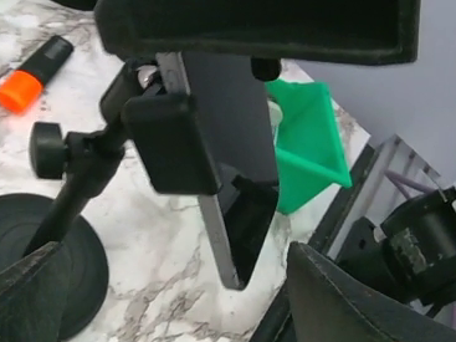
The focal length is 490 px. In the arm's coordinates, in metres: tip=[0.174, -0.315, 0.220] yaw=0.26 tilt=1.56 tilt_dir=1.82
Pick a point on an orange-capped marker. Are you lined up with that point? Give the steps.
Orange-capped marker: at (16, 93)
Spot straight below the gripper: (177, 254)
Offset right in the image ≈ -0.059 m
Offset up in the image ≈ 0.230 m
Image right, in the arm's axes = (cos(yaw), sin(yaw)) = (cos(0.26), sin(0.26)) = (0.966, 0.257)
Image up, in the arm's axes = (-sin(yaw), cos(yaw)) = (-0.257, 0.966)
Move = offset right × image right + offset up × image up = -0.059 × (0.966, 0.257) + 0.230 × (-0.257, 0.966) = (-0.116, 0.207) m
New position = tip + move = (0.174, -0.315) + (-0.116, 0.207) = (0.058, -0.108) m
Length of the move = √((-0.116)² + 0.207²) = 0.237 m
Lined up (within 0.02 m)? 0.237 ≥ 0.02, so no
